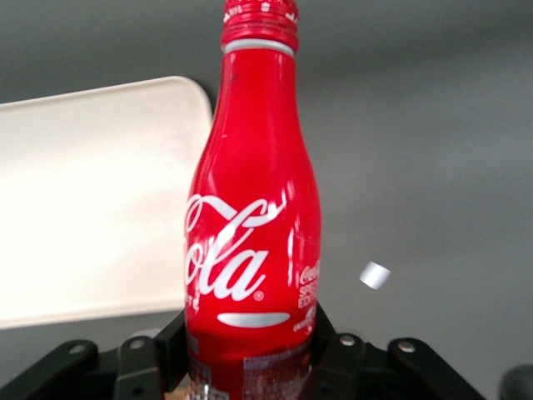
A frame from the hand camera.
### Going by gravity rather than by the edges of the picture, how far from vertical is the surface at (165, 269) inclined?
89 degrees.

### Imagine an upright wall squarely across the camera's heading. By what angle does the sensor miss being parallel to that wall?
77 degrees.

